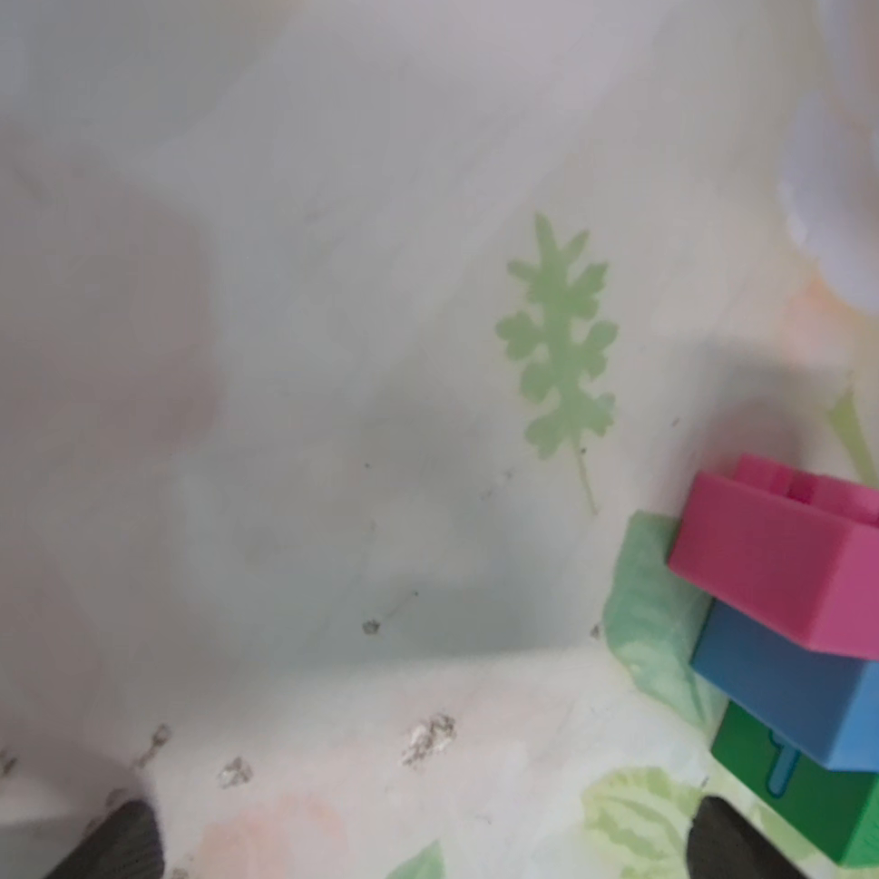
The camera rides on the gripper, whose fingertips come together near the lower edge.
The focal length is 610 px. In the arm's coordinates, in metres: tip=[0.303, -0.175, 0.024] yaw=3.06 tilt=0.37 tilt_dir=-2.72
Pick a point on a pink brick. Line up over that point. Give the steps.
Pink brick: at (802, 548)
Where the gripper would land: (399, 761)
Error right in the picture ~ 0.062 m
Error up in the picture ~ 0.038 m
Picture right, in the arm's axes = (cos(yaw), sin(yaw)) = (cos(3.06), sin(3.06)) = (-0.997, 0.082)
Picture up, in the arm's axes = (-sin(yaw), cos(yaw)) = (-0.082, -0.997)
Move = error right * picture right + error up * picture up = 0.062 * (-0.997, 0.082) + 0.038 * (-0.082, -0.997) = (-0.065, -0.033) m
Goal = tip + move = (0.303, -0.175) + (-0.065, -0.033) = (0.238, -0.208) m
Length of the move = sqrt((-0.065)**2 + (-0.033)**2) = 0.073 m
Lined up to begin with (within 0.02 m)? 0.073 >= 0.02, so no
